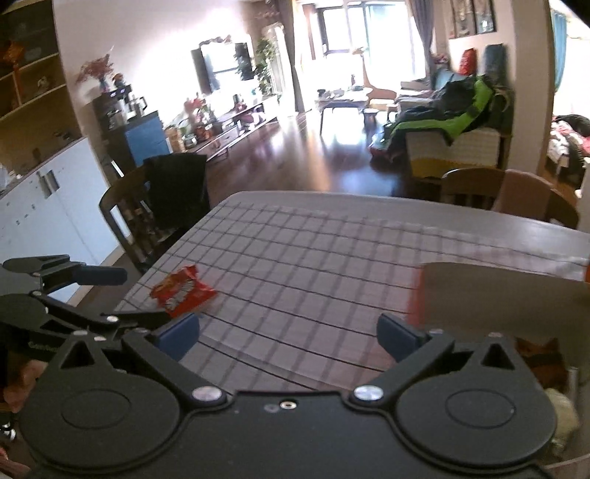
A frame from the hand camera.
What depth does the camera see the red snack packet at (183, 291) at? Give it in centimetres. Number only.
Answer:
40.6
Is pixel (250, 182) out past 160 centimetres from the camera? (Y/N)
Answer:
Y
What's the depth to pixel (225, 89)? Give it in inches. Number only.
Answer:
123.8
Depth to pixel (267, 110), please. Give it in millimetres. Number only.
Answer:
3702
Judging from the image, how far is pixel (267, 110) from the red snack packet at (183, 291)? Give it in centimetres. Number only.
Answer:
393.9
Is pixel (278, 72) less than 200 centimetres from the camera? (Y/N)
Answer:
N
